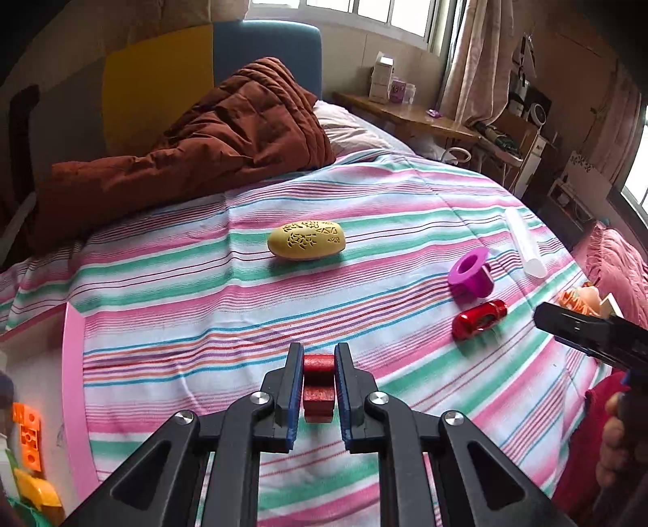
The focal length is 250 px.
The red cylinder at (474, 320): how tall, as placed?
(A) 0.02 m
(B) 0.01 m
A

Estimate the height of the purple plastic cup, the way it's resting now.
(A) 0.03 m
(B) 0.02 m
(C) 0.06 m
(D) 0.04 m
D

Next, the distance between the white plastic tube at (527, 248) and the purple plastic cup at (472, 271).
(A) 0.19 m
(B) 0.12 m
A

